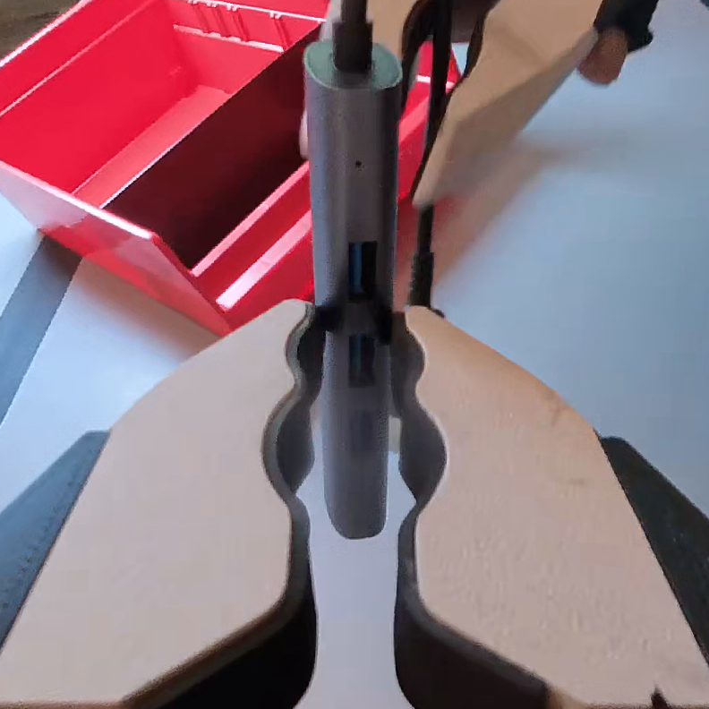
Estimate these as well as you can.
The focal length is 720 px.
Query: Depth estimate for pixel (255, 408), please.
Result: Around 0.099 m
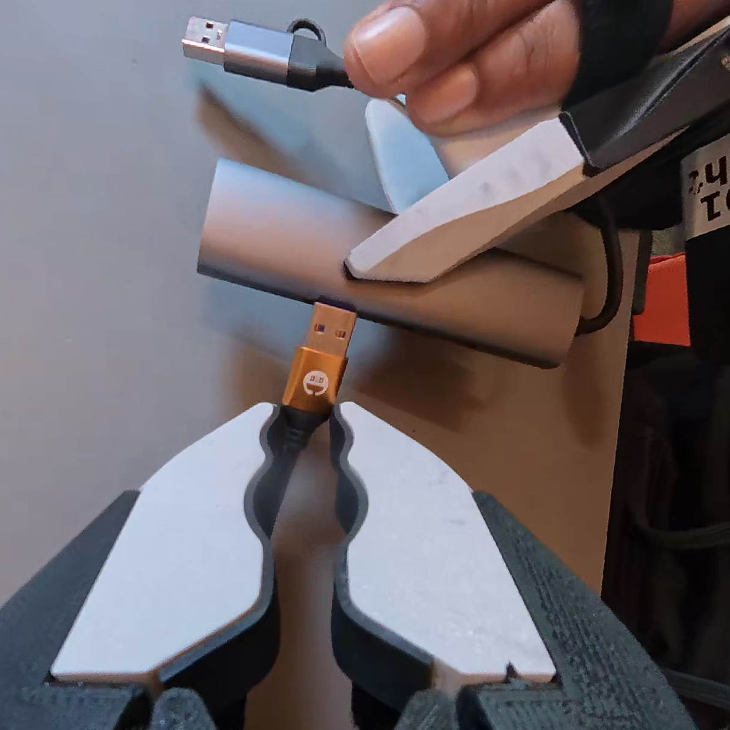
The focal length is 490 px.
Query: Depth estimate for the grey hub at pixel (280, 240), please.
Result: Around 0.130 m
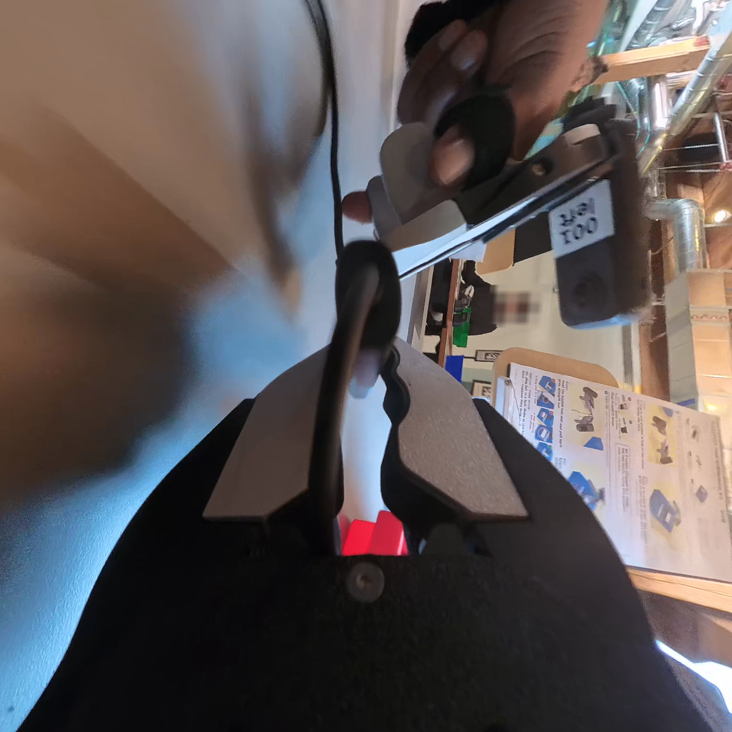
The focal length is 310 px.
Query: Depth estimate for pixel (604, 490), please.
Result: Around 0.497 m
